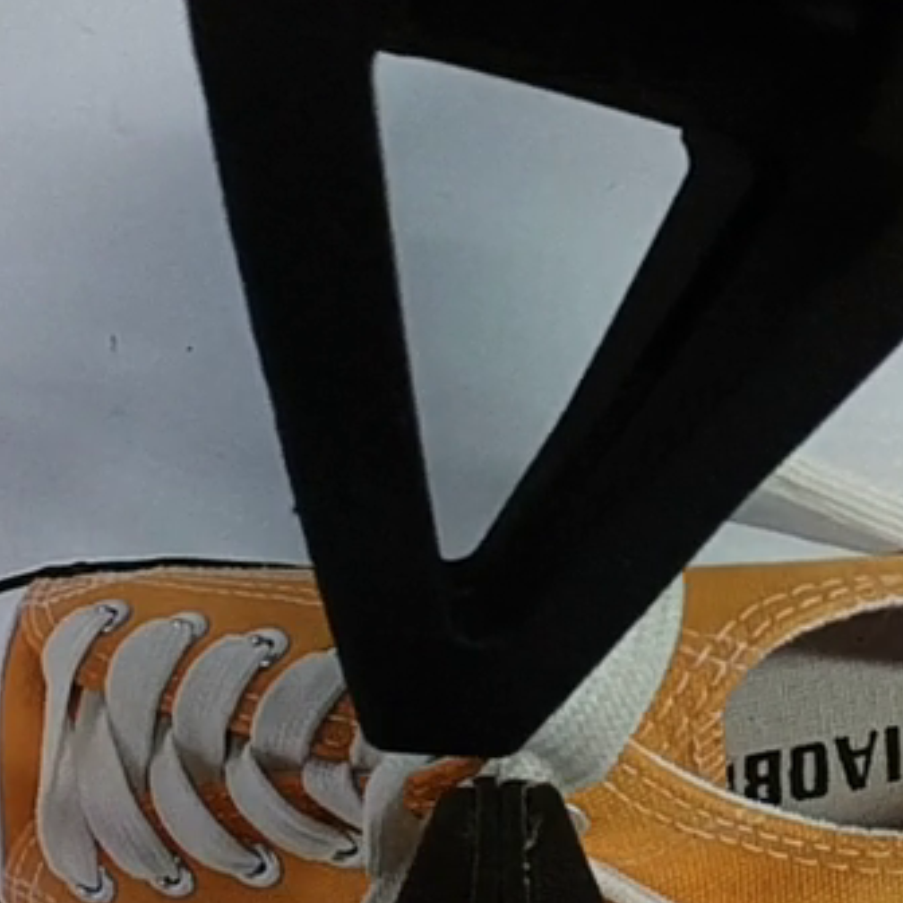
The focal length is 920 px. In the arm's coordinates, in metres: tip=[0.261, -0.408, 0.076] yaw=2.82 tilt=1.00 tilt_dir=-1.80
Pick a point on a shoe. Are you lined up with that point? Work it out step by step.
Shoe: at (821, 756)
Going straight down, the gripper lands at: (570, 828)
Gap right in the picture ≈ 0.043 m
Gap up in the picture ≈ 0.008 m
Picture right, in the arm's axes = (cos(yaw), sin(yaw)) = (cos(2.82), sin(2.82)) = (-0.949, 0.316)
Picture up, in the arm's axes = (-sin(yaw), cos(yaw)) = (-0.316, -0.949)
Move = gap right × picture right + gap up × picture up = 0.043 × (-0.949, 0.316) + 0.008 × (-0.316, -0.949) = (-0.043, 0.006) m
Goal = tip + move = (0.261, -0.408) + (-0.043, 0.006) = (0.218, -0.402) m
Distance to move = √((-0.043)² + 0.006²) = 0.043 m
Lined up (within 0.02 m)? 0.043 ≥ 0.02, so no
